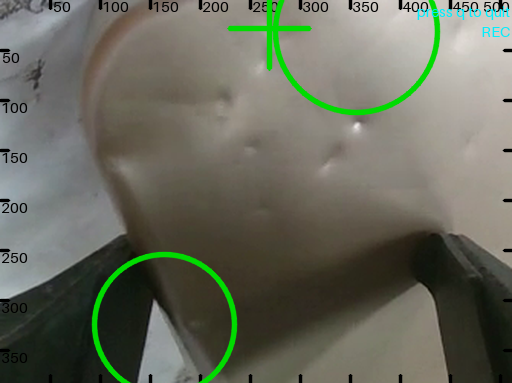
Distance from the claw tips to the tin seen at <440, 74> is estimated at 55 mm.
